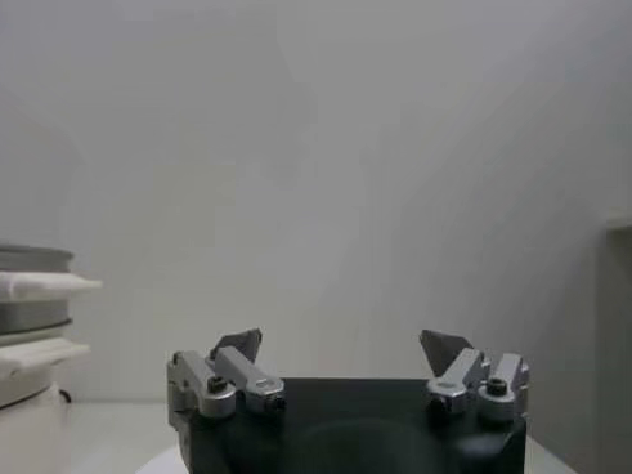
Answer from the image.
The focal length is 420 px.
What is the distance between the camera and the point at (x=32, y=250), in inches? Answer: About 14.5 in
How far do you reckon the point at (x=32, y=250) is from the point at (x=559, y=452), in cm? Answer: About 83.4 cm
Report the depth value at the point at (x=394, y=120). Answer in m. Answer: About 0.717 m
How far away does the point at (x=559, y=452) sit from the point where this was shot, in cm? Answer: About 71.4 cm
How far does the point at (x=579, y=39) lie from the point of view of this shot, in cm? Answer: About 74.7 cm
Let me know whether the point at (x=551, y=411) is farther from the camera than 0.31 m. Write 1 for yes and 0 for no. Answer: 1
